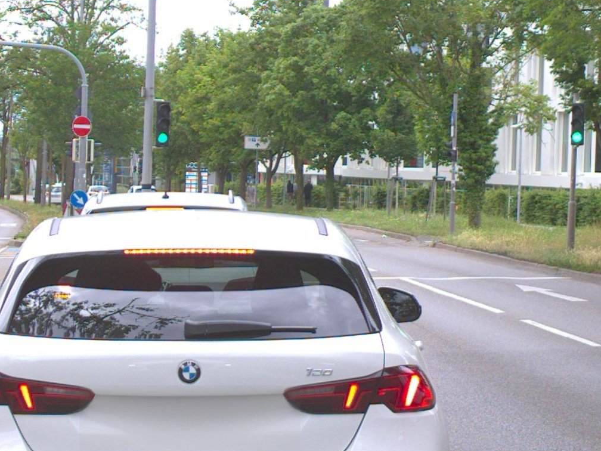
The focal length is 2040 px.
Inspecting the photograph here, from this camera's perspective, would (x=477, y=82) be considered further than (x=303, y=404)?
Yes

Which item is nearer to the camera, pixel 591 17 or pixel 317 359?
pixel 317 359

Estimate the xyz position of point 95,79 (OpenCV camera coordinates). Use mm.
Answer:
(-6528, -4609, 64832)

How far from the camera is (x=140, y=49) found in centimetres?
7934

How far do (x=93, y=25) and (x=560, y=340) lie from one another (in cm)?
4506

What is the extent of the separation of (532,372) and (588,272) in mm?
19786

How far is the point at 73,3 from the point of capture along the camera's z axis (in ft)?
259

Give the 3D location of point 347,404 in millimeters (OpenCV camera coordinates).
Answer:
(149, 568, 6539)

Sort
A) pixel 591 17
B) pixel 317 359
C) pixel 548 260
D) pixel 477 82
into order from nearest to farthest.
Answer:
pixel 317 359
pixel 591 17
pixel 548 260
pixel 477 82

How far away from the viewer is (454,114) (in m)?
67.8

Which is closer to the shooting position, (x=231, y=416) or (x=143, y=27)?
(x=231, y=416)

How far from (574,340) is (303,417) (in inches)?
634

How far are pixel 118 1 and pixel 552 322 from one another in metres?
52.0

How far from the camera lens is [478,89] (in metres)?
64.8

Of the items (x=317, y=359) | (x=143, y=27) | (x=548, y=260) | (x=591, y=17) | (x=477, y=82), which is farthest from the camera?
(x=143, y=27)

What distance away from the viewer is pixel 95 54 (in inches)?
2597

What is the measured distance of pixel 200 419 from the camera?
652 cm

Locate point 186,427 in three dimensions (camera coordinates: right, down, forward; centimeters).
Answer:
(-36, 64, 651)

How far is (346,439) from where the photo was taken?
6.52 meters

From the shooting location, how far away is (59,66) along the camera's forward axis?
66.1 metres

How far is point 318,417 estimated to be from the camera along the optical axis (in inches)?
257

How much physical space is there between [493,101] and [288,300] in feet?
194

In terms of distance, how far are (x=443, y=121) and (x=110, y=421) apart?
68.0 metres
